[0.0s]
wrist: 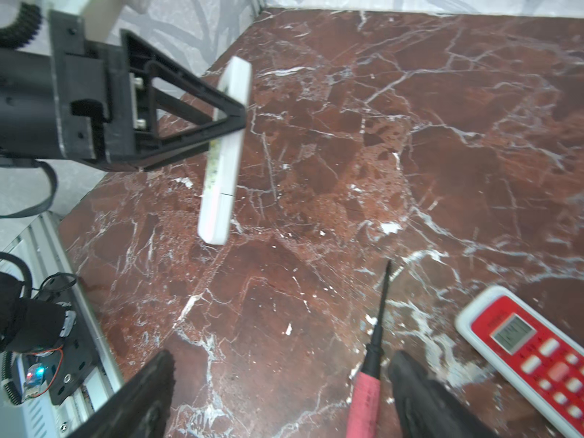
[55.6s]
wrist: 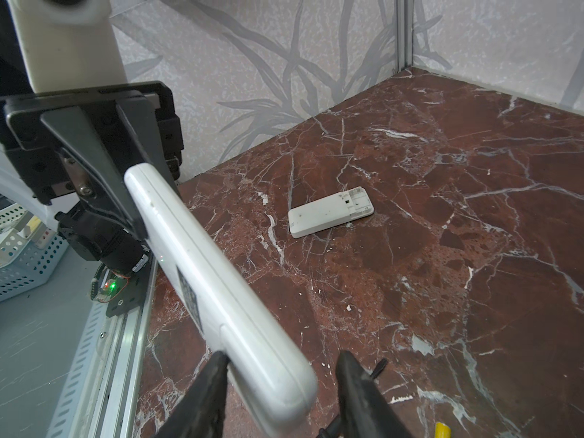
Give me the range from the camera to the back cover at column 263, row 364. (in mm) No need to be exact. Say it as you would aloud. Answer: seventy-seven millimetres
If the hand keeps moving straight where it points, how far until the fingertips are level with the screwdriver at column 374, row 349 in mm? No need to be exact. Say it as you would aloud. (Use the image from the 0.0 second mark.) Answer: ninety-one millimetres
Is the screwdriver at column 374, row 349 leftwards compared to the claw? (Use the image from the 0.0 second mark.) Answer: no
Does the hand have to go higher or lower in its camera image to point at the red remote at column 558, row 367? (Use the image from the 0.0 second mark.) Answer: down
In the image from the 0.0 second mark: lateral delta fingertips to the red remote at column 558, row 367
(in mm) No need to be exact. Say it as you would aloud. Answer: two hundred nine millimetres to the right
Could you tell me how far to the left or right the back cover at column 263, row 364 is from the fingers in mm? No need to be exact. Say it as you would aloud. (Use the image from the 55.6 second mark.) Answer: four millimetres to the left
